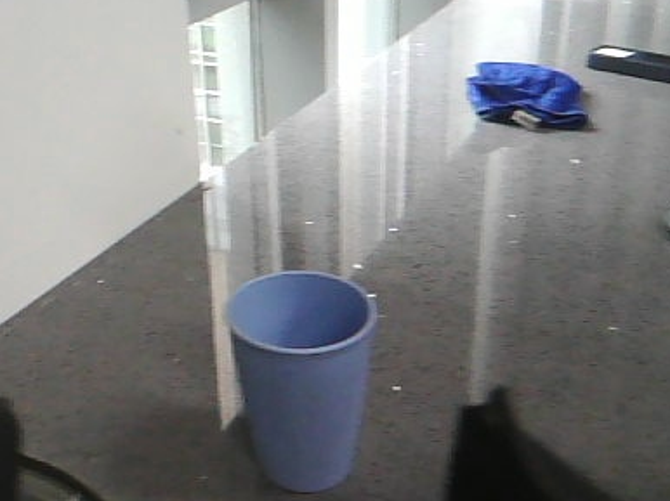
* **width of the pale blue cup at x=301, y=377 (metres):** 0.069
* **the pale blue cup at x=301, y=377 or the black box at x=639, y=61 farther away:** black box
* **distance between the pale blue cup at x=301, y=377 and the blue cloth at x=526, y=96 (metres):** 0.696
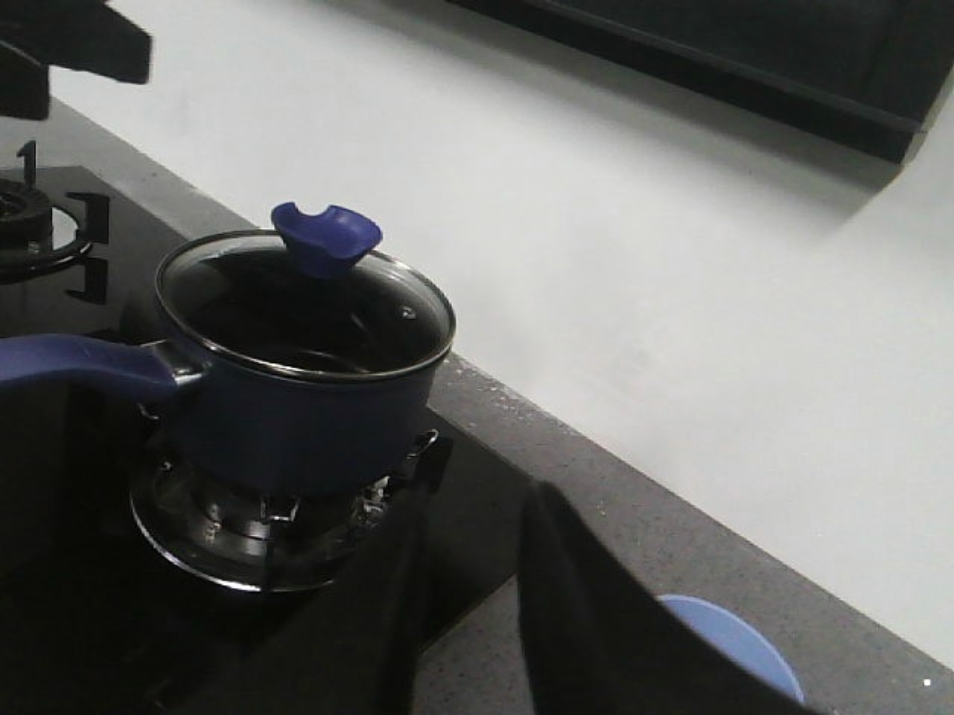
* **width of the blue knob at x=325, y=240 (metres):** 0.049
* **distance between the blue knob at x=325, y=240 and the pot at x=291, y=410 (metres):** 0.095
